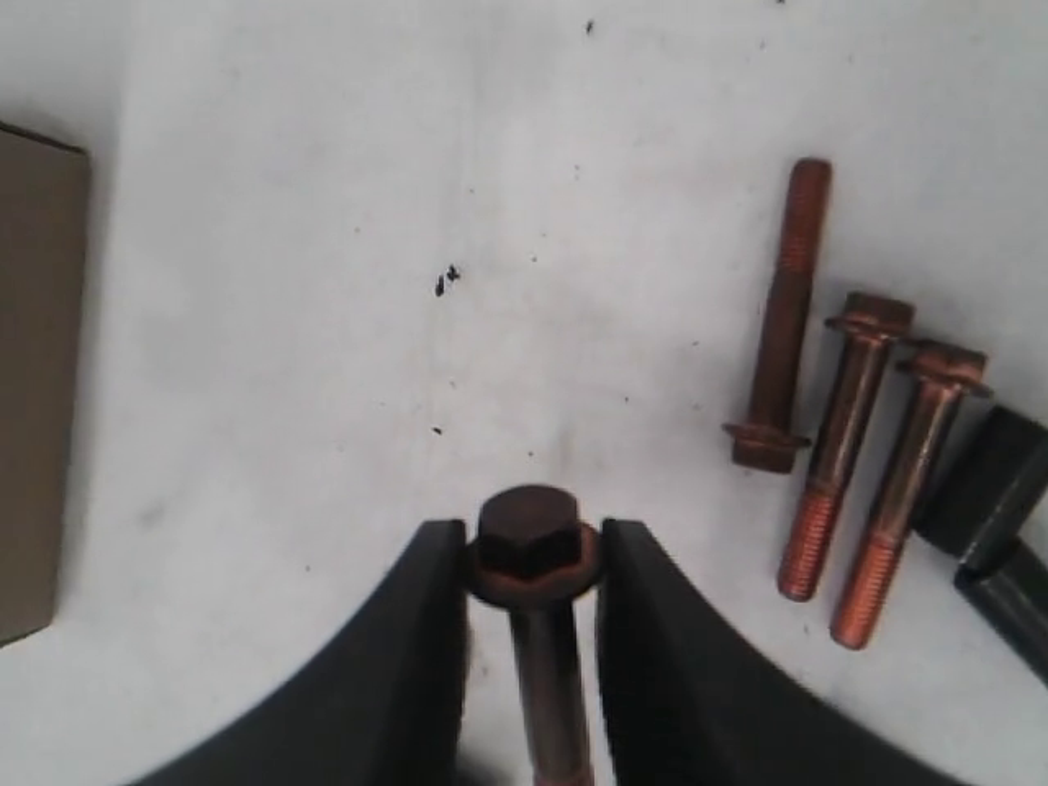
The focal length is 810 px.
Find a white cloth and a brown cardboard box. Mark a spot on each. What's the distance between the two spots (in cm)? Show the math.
White cloth: pixel (326, 166), depth ≈ 24.0 cm
Brown cardboard box: pixel (35, 375), depth ≈ 23.4 cm
Offset across the image ≈ 10.3 cm
Depth offset = 24.0 − 23.4 = 0.6 cm
Straight-line distance = √(offset across the image² + depth offset²) = √(10.3² + 0.6²) = 10.3 cm
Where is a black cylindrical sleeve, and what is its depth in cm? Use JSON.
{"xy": [980, 485], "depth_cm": 18.5}
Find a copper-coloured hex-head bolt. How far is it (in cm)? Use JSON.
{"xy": [531, 537], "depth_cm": 10.3}
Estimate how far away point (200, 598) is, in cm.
25.2
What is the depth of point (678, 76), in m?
0.214
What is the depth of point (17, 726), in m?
0.269
